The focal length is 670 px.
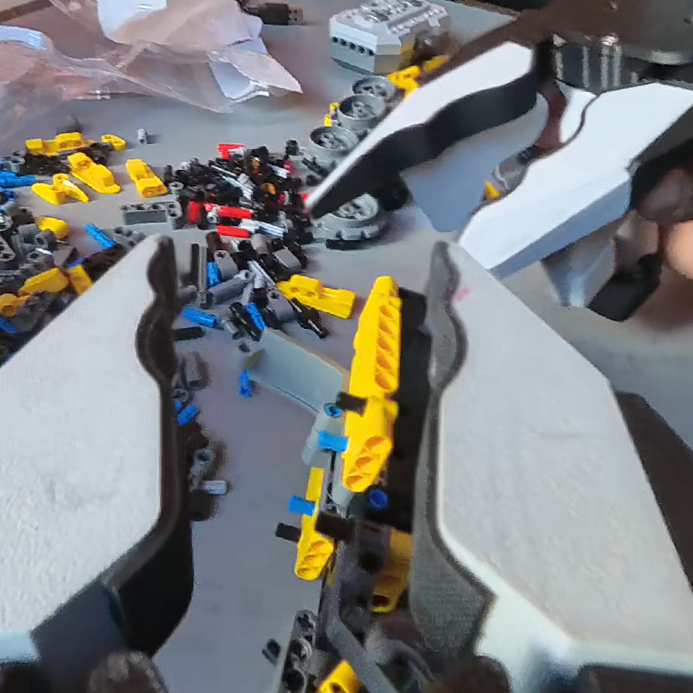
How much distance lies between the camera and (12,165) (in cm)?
35.6

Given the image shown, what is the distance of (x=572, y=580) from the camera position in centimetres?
7.1

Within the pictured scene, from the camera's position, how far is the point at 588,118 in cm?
20.7

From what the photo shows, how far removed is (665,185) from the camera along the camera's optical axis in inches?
8.71

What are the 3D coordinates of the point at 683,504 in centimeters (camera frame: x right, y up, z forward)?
(3.7, -1.7, 8.0)

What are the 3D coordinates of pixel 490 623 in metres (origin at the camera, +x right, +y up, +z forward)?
(0.014, -0.027, 0.070)

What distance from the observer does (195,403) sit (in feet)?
0.872

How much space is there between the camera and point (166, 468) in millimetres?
80

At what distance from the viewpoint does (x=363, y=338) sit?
0.208 metres

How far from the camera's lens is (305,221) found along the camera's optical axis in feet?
1.155

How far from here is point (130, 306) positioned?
106 mm
